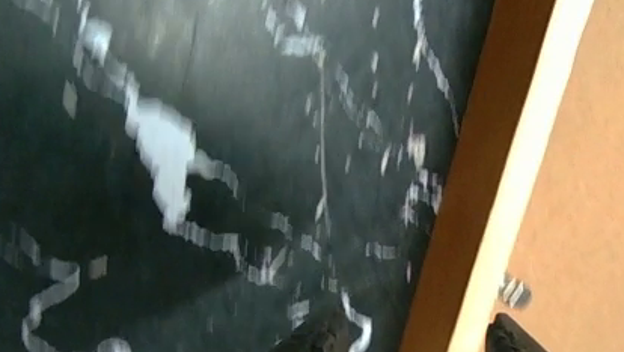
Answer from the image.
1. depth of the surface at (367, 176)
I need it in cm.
17.3
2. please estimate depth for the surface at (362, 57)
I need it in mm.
157
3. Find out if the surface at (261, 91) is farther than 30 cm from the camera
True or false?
false
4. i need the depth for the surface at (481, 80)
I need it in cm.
17.5
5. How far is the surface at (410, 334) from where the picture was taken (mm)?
204
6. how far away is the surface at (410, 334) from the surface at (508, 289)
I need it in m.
0.037
